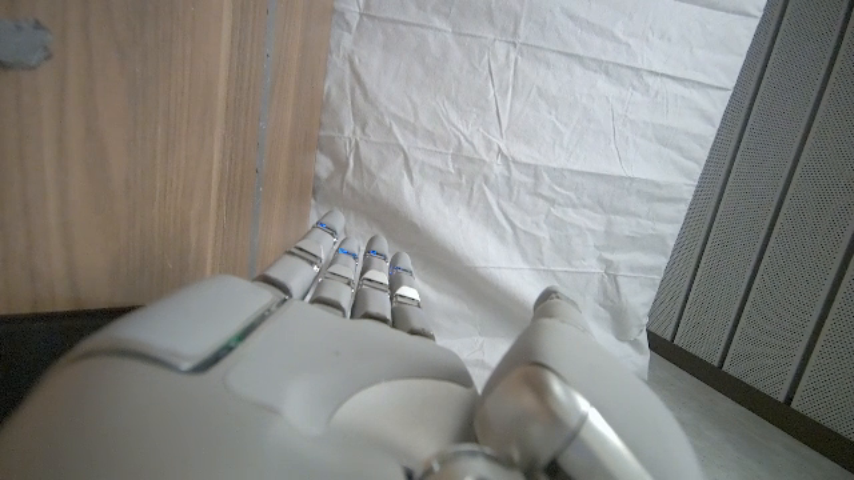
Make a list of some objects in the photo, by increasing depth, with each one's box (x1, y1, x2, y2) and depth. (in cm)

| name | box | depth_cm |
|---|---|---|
| wooden panel | [0, 0, 266, 313] | 15.3 |
| wooden panel | [256, 0, 332, 271] | 37.7 |
| white cloth sheet | [312, 0, 765, 385] | 59.7 |
| gray perforated panel | [649, 0, 785, 340] | 140.8 |

